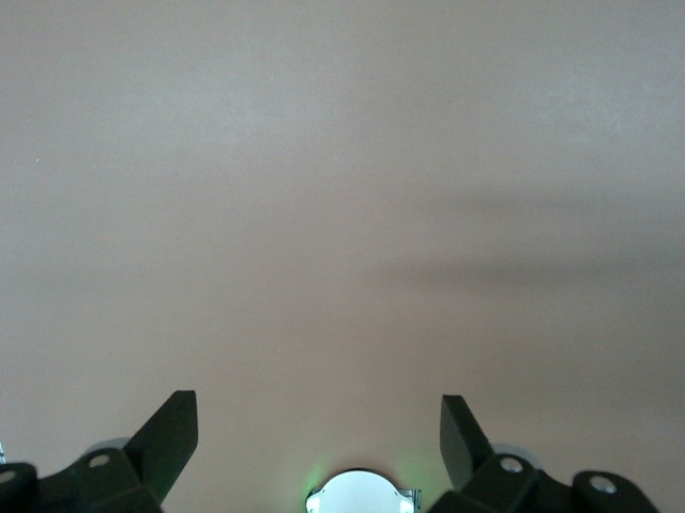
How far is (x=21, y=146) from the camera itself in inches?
23.65

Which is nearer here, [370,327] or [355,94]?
[355,94]

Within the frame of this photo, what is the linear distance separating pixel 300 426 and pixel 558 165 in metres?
0.574

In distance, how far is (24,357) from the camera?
0.694 m

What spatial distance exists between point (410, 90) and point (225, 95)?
0.253 meters

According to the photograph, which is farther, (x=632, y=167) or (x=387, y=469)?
(x=387, y=469)

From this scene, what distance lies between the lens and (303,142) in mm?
581

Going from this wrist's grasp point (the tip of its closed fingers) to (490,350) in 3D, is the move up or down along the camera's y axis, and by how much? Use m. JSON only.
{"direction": "down", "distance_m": 0.077}

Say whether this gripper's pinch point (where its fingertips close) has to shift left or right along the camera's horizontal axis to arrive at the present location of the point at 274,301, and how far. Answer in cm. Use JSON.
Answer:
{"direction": "left", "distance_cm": 10.0}

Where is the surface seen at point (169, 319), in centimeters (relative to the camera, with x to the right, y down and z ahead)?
(-28.2, 9.2, 66.3)

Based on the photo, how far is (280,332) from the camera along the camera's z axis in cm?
66.0

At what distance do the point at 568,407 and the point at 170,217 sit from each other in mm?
697

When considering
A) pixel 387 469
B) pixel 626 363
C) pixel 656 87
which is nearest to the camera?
pixel 656 87

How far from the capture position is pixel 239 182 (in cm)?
60.0

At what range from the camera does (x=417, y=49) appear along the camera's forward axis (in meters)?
0.543

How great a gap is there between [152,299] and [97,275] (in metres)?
0.093

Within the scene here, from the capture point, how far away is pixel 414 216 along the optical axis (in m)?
0.601

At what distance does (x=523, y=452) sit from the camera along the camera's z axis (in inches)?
27.39

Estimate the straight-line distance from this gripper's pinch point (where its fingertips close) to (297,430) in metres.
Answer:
0.592

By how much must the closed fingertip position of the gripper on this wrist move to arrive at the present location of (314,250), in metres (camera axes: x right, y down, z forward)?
(-0.037, -0.079, 0.457)

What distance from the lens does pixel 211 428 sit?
0.713 metres

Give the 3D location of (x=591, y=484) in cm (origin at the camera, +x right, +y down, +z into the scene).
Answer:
(5.7, 5.2, 9.6)

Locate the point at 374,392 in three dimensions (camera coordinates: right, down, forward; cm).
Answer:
(4.7, 21.5, 68.0)

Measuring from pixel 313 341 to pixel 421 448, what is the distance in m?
0.267

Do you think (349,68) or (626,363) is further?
(626,363)

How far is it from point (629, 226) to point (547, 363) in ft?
0.784

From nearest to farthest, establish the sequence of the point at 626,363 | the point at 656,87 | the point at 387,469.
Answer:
the point at 656,87, the point at 626,363, the point at 387,469
